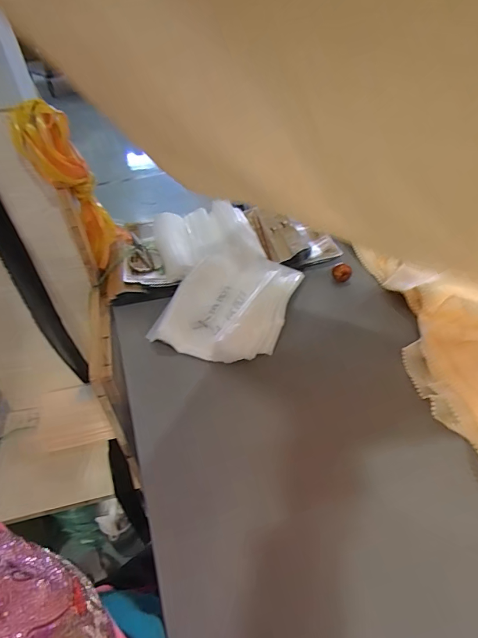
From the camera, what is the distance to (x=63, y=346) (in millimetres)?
945

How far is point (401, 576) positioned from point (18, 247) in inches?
32.05

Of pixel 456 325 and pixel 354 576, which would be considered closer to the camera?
pixel 354 576

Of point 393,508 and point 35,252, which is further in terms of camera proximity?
point 35,252

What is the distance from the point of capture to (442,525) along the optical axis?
45.7cm

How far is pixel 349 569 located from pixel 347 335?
0.369 meters

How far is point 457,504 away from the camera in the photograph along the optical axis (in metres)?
0.470

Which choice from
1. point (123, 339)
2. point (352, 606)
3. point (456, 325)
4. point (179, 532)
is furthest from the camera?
point (123, 339)

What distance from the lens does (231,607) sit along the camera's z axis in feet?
1.502

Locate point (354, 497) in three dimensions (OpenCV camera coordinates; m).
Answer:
(0.141, 0.218, 0.482)

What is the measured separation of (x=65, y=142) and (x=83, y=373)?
0.567 metres

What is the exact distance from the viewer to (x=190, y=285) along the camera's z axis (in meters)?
0.785

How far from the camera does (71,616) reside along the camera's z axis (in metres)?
0.230

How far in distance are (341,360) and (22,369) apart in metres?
0.764

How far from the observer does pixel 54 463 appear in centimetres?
93.7

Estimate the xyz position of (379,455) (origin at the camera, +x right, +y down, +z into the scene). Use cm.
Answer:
(18.2, 17.7, 50.9)

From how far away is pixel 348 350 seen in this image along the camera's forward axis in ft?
2.221

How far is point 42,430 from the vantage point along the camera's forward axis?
925 mm

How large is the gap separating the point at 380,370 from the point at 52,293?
2.230ft

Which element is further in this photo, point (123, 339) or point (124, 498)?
point (124, 498)

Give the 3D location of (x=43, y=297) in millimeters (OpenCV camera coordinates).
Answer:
(-423, -46, 850)

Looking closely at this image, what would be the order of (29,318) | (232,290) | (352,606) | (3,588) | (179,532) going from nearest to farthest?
1. (3,588)
2. (352,606)
3. (179,532)
4. (232,290)
5. (29,318)

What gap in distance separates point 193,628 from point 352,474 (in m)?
0.256
